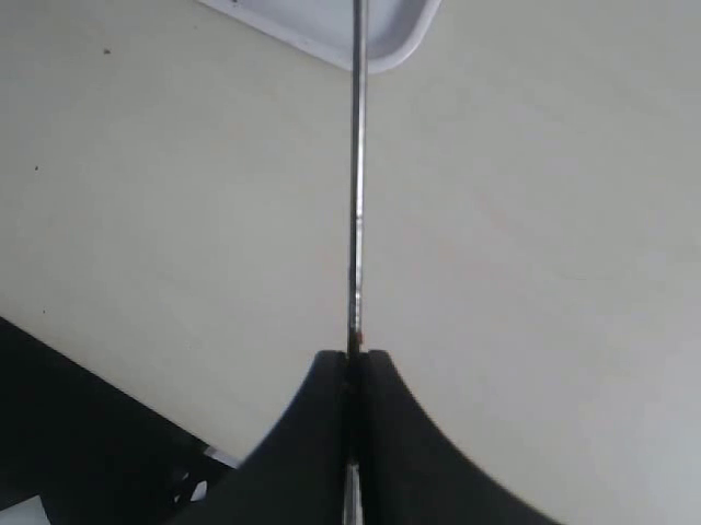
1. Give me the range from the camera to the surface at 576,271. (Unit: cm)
roughly 29.1 cm
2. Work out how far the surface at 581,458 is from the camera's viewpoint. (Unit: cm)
roughly 30.3 cm
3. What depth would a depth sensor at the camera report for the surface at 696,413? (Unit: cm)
roughly 29.6 cm
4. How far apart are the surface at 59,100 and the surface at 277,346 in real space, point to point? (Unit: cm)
roughly 18.3 cm
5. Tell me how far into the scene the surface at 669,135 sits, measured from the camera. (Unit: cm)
roughly 28.0 cm
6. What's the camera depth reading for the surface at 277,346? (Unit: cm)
roughly 30.8 cm
